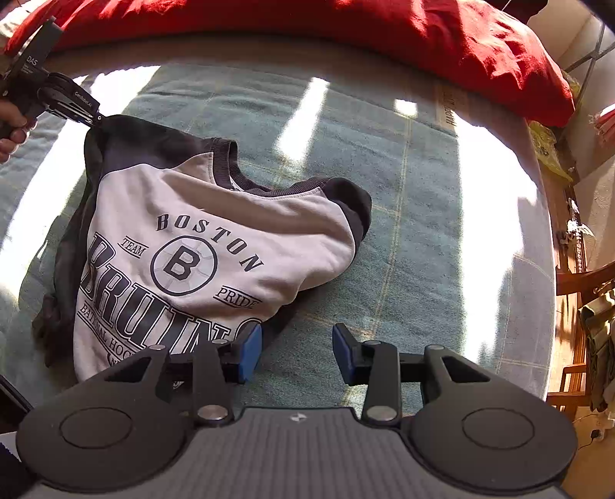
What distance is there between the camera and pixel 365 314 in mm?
315

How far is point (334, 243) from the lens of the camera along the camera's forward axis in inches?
11.30

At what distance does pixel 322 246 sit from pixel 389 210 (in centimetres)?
12.7

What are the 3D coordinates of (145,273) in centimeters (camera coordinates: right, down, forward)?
(-14.0, 1.0, 23.9)

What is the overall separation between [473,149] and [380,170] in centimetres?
20.0

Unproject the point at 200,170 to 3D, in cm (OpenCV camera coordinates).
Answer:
(-11.2, -10.8, 30.8)

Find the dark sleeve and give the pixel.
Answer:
[127,141]

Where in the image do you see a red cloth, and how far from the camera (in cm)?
(384, 27), 38.4 cm

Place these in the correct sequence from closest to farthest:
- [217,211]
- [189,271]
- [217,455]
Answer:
1. [217,455]
2. [189,271]
3. [217,211]

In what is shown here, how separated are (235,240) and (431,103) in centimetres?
43.2

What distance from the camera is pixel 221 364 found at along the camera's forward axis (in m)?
0.088

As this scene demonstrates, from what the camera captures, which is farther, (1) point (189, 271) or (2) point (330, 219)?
(2) point (330, 219)

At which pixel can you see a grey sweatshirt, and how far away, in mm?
(184, 250), 251 mm

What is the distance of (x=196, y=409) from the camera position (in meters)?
0.058

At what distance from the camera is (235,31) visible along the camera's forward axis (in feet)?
1.519

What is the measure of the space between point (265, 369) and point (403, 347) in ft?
0.517

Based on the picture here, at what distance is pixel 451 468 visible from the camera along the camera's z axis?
3.6 centimetres

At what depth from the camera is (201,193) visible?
0.936 feet

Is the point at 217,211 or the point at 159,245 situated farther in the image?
the point at 217,211

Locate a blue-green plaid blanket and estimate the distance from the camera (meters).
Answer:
(404, 230), 0.346 meters

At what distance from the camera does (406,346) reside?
306 mm
